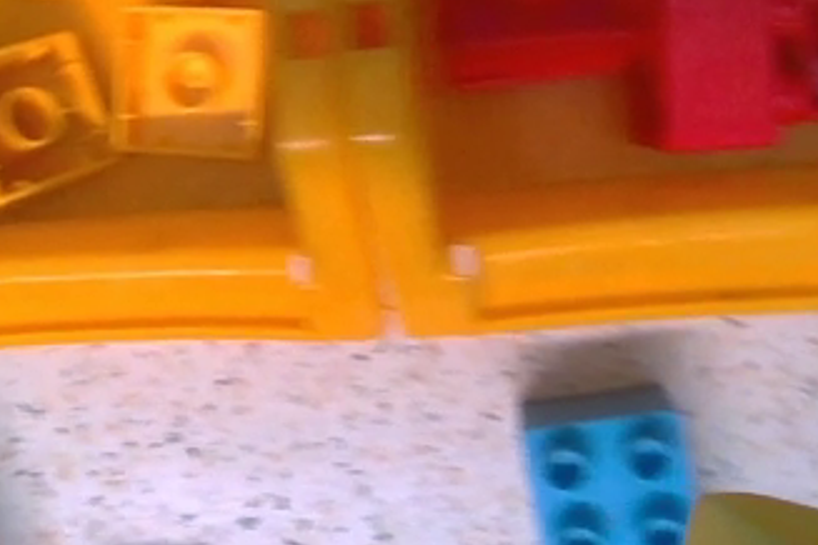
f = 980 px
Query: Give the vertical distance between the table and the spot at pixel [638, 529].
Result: 23 mm.
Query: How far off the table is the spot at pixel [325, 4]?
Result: 79 mm.
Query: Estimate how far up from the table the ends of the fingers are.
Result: 130 mm.
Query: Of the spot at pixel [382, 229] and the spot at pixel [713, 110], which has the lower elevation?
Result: The spot at pixel [713, 110].
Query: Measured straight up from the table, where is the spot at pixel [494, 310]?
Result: 36 mm.
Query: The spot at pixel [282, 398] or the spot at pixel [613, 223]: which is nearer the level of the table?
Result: The spot at pixel [282, 398].
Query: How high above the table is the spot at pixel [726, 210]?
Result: 43 mm.
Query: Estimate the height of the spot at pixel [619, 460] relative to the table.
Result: 20 mm.
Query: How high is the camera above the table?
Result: 218 mm.
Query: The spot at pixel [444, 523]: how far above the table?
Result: 0 mm.
